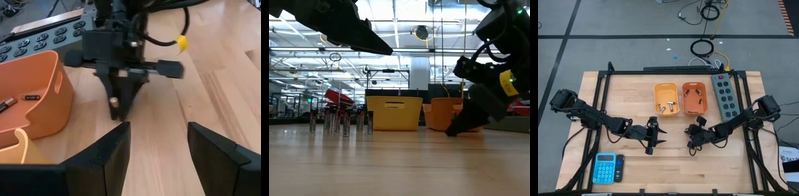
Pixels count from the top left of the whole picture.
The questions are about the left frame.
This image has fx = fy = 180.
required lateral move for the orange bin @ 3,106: Left
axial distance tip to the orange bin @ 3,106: 22.8 cm
